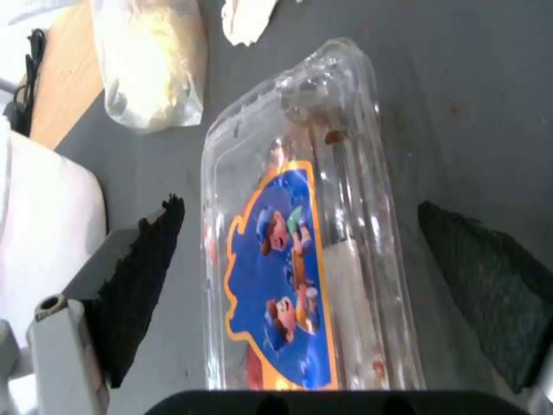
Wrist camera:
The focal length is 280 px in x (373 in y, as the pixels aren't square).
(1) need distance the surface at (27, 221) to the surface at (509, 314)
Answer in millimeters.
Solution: 315 mm.
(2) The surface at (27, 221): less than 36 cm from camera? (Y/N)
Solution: Y.
